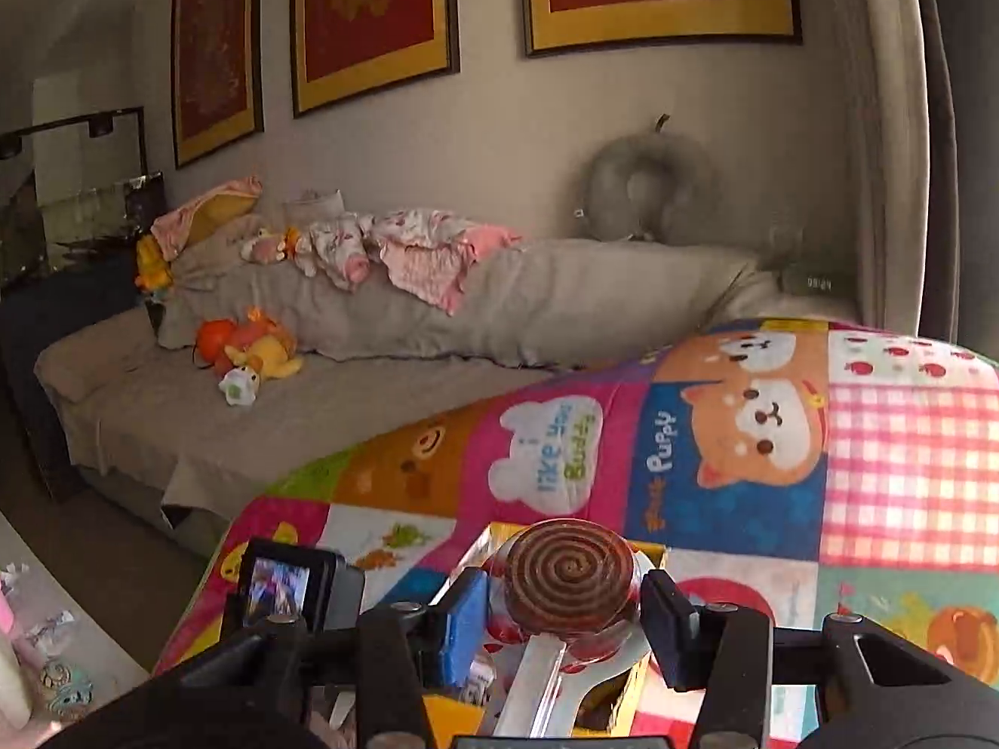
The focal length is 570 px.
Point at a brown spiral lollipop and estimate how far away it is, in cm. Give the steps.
Location: (569, 573)
Opposite edges: (505, 569), (631, 587)
Span in pixels = sqrt((631 - 505)^2 + (587 - 569)^2) = 127 px
True span: about 3.0 cm
Distance = focal length * true span / span in pixels = 570 * 3.0 / 127 = 13.5 cm
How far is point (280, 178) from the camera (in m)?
1.695
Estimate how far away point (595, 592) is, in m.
0.127
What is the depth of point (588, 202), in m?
1.259
